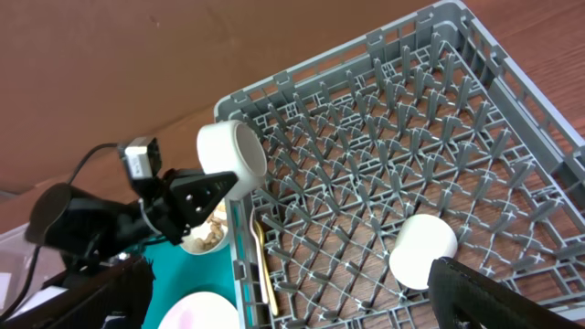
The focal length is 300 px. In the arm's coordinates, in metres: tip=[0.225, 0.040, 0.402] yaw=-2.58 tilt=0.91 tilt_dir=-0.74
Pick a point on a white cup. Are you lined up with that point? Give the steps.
White cup: at (425, 240)
Spot straight below the gripper: (379, 295)
Error right in the picture ≈ 0.068 m
Error up in the picture ≈ 0.059 m
Picture right, in the arm's axes = (cos(yaw), sin(yaw)) = (cos(-2.58), sin(-2.58)) = (-0.846, -0.533)
Picture up, in the arm's axes = (-sin(yaw), cos(yaw)) = (0.533, -0.846)
Move = error right * picture right + error up * picture up = 0.068 * (-0.846, -0.533) + 0.059 * (0.533, -0.846) = (-0.026, -0.086) m
Target = tip + move = (0.225, 0.040) + (-0.026, -0.086) = (0.199, -0.046) m
Distance to move = sqrt((-0.026)^2 + (-0.086)^2) = 0.090 m
Lined up (within 0.02 m)? 0.090 >= 0.02, so no
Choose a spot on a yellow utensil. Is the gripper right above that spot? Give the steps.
Yellow utensil: at (257, 224)
Spot straight below the gripper: (379, 295)
Error right in the picture ≈ -0.193 m
Error up in the picture ≈ 0.114 m
Picture right, in the arm's axes = (cos(yaw), sin(yaw)) = (cos(-2.58), sin(-2.58)) = (-0.846, -0.533)
Picture up, in the arm's axes = (-sin(yaw), cos(yaw)) = (0.533, -0.846)
Move = error right * picture right + error up * picture up = -0.193 * (-0.846, -0.533) + 0.114 * (0.533, -0.846) = (0.224, 0.006) m
Target = tip + move = (0.225, 0.040) + (0.224, 0.006) = (0.449, 0.046) m
Distance to move = sqrt(0.224^2 + 0.006^2) = 0.224 m
Lined up (within 0.02 m)? 0.224 >= 0.02, so no
